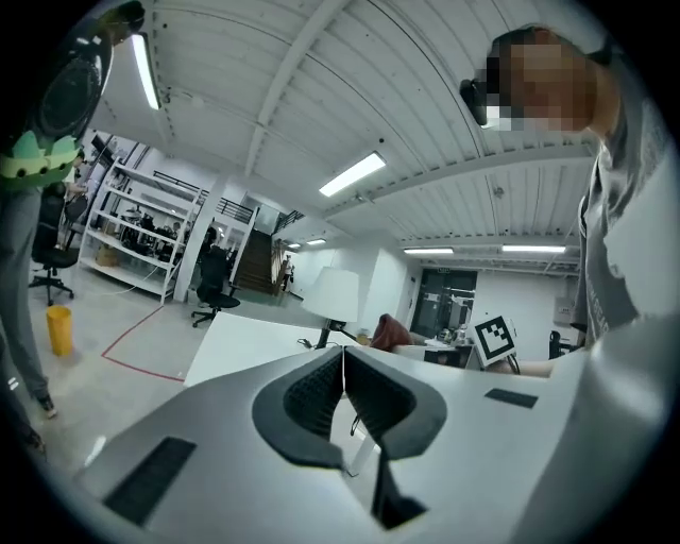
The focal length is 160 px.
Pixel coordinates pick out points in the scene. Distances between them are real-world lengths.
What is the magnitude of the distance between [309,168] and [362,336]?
355.9 centimetres

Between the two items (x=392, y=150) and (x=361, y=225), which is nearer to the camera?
(x=392, y=150)

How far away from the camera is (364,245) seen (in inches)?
167.38

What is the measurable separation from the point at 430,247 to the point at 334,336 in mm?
3470

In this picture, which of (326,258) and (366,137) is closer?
(366,137)

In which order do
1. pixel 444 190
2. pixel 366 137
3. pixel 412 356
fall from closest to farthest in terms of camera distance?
pixel 412 356, pixel 366 137, pixel 444 190

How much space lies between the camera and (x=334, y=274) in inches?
21.46

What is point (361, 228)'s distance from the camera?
4.219 metres

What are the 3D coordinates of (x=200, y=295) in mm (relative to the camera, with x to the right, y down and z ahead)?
(-1918, 377, 1758)

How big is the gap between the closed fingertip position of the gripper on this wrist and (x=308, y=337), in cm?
82.0

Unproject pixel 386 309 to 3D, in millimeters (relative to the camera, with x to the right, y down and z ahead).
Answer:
(1210, 1106, 4110)

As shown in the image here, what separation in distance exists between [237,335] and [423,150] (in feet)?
7.927

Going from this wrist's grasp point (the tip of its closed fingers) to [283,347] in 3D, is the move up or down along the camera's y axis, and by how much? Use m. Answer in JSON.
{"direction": "down", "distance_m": 0.284}

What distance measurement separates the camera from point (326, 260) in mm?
5311

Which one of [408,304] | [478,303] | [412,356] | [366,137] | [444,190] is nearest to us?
[412,356]

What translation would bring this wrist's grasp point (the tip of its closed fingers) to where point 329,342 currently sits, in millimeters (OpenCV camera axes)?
(-71, 373, 756)

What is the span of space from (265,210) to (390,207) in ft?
15.484

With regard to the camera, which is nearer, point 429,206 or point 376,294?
point 429,206

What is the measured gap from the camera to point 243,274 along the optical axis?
4647 millimetres

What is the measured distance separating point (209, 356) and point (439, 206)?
323.1cm

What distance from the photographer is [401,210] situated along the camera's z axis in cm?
295.8

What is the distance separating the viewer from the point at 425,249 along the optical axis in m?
3.313

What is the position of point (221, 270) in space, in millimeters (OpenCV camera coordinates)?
(-1864, 32, 2167)

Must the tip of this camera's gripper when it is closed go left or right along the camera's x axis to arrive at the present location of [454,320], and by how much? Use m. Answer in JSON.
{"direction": "right", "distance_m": 1.490}

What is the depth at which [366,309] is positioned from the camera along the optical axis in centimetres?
365.4

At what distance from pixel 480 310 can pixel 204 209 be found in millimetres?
6778

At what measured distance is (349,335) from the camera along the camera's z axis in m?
3.712
